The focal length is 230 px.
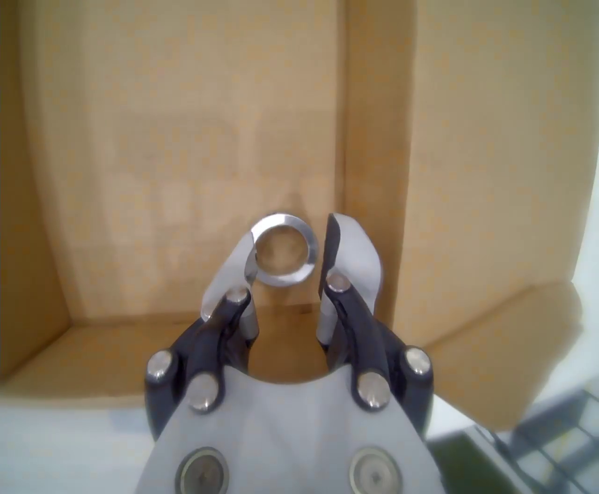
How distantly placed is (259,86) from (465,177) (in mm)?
128

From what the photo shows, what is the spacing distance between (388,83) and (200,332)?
0.13 metres

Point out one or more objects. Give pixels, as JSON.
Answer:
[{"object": "shiny ring", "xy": [286, 279]}]

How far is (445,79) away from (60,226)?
0.23 m

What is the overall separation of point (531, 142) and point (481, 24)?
0.08 meters

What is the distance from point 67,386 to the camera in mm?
105

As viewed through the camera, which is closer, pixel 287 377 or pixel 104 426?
pixel 287 377

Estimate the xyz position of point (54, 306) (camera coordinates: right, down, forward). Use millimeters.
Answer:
(-159, 46, 142)

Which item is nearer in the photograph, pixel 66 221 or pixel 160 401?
pixel 160 401

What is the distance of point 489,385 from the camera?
10.8 centimetres

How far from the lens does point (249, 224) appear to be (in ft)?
0.52

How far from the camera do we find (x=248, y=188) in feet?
0.50

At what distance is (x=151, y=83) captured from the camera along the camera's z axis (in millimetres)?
130

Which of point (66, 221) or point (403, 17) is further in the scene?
point (66, 221)

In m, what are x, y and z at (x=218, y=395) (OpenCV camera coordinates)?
(-0.019, 0.040, 0.056)

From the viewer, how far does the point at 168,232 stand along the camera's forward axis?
0.15 m

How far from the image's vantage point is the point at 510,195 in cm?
12.9

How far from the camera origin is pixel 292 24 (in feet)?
0.43
